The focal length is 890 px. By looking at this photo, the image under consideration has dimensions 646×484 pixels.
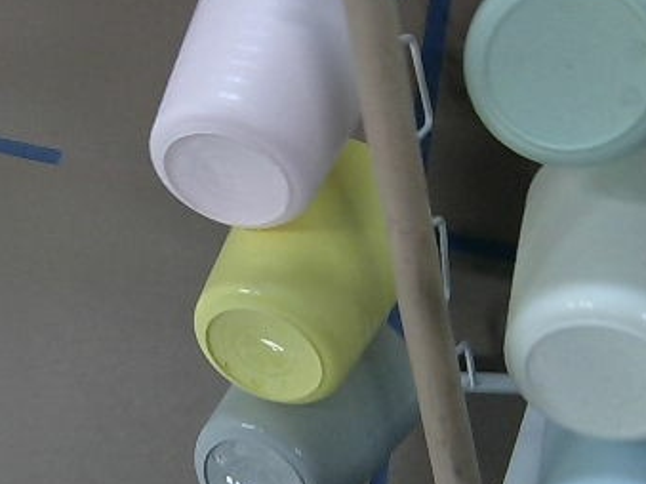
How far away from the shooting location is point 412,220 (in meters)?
0.242

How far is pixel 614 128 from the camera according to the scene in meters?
0.229

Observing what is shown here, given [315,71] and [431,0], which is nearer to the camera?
[315,71]

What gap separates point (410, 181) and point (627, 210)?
0.074m

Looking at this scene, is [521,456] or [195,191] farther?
[521,456]

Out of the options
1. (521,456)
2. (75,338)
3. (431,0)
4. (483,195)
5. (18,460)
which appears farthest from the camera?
(18,460)

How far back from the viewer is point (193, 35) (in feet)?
0.955

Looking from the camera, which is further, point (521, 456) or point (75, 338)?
point (75, 338)

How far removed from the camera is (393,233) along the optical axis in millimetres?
245

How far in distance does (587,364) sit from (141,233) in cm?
29.9

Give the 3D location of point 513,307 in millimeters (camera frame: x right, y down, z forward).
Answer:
(57, 20, 273)

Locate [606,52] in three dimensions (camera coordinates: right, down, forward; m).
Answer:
(0.069, -0.047, 0.223)

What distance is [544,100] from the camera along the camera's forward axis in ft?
0.769

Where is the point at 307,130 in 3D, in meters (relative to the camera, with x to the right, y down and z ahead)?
(-0.005, -0.035, 0.275)

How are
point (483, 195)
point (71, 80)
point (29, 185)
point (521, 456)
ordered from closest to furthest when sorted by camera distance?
1. point (521, 456)
2. point (483, 195)
3. point (71, 80)
4. point (29, 185)

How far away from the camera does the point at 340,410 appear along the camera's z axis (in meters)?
0.322

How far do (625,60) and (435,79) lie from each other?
18.6 centimetres

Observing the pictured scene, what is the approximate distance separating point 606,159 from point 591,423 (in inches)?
3.23

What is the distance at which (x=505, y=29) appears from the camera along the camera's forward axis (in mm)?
231

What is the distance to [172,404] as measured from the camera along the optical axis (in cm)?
53.6

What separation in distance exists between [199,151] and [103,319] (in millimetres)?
281

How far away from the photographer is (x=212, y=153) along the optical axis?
0.274 meters

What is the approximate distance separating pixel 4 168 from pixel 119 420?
173mm
